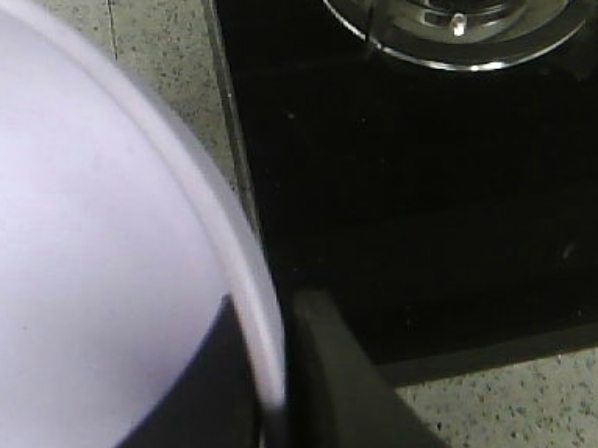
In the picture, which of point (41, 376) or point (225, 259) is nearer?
point (225, 259)

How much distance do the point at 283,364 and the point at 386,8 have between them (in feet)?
1.011

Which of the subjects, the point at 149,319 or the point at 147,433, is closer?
the point at 147,433

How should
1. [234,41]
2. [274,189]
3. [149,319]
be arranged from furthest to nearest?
1. [234,41]
2. [274,189]
3. [149,319]

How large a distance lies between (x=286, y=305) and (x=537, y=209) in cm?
13.4

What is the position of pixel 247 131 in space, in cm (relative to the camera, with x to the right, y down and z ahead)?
(-2.7, -4.9, 40.6)

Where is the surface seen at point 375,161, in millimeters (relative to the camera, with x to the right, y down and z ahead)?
(40, -32, 399)

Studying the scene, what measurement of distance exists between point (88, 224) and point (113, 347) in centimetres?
2.4

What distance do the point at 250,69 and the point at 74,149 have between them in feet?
0.963

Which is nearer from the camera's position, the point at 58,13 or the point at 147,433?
the point at 147,433

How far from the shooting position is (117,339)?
0.148 metres

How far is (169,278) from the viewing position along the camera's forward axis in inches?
5.40

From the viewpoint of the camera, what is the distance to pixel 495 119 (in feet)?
1.339

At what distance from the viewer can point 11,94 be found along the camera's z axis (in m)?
0.135

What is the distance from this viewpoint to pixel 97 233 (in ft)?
0.472

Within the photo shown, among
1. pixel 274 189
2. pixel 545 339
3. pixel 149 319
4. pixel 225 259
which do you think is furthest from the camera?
pixel 274 189

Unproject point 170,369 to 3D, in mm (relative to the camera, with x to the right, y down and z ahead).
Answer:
(-23, 26, 141)

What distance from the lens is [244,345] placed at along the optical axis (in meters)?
0.098

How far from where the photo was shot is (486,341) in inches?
14.34

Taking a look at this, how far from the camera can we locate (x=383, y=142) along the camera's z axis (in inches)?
15.85

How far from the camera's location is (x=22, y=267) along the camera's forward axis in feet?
0.504

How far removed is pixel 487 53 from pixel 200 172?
34.6 centimetres
